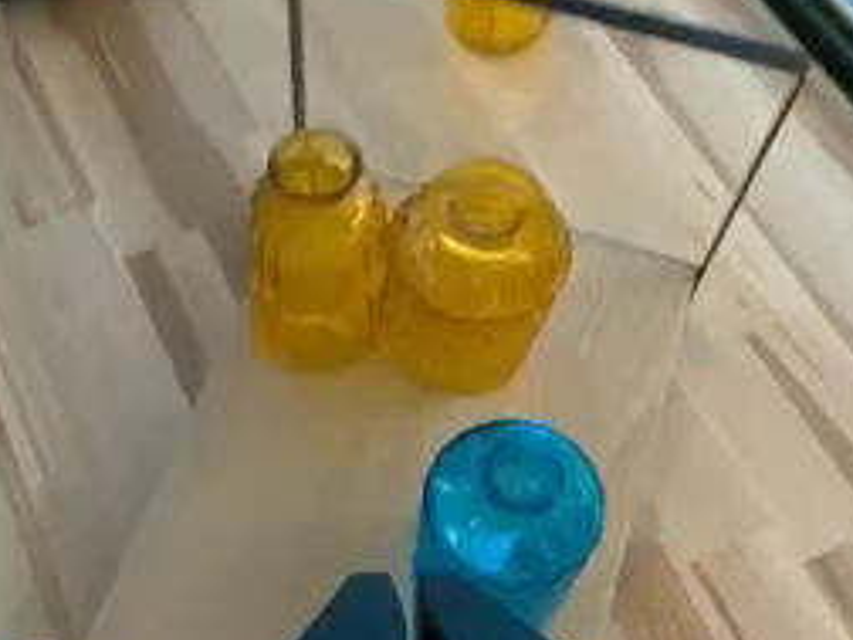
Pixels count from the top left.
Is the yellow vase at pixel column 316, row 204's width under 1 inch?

No

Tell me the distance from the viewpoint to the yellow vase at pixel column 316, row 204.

Roughly 41.4 centimetres from the viewpoint.

